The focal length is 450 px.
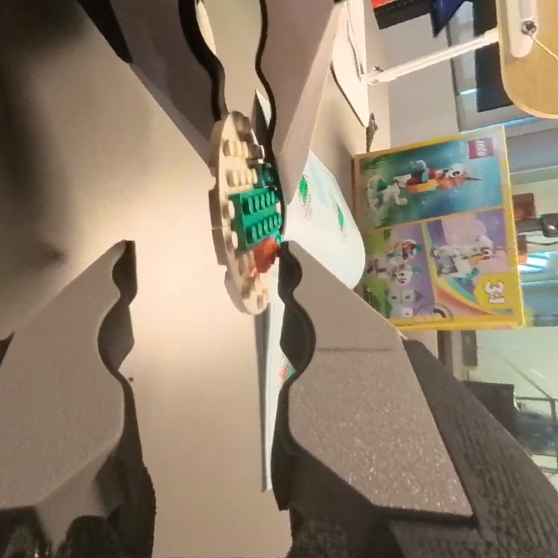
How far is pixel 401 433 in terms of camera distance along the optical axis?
0.077 m

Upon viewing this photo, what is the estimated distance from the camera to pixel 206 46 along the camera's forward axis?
0.466ft

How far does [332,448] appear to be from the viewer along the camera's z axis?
0.073 meters

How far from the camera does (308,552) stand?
0.058 meters

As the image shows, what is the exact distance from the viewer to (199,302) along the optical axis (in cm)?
21.1

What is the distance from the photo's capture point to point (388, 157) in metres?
0.507
